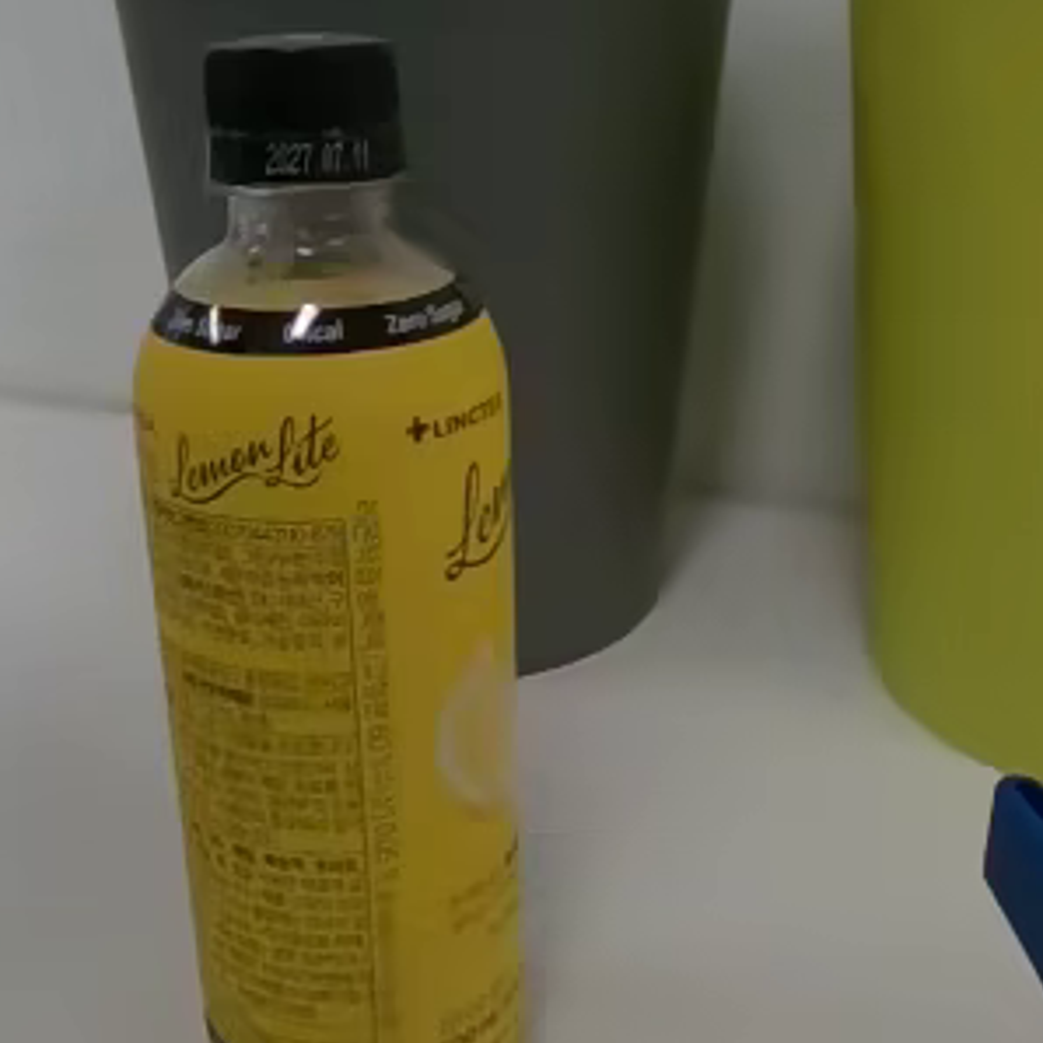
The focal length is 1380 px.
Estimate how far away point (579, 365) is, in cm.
40.7
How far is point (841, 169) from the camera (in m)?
0.518
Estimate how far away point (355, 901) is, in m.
0.230
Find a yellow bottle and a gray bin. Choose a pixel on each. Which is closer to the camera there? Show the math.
Yellow bottle: pixel (323, 449), depth ≈ 20.4 cm
Gray bin: pixel (561, 124), depth ≈ 37.1 cm
Depths: 20.4 < 37.1
Closer: yellow bottle
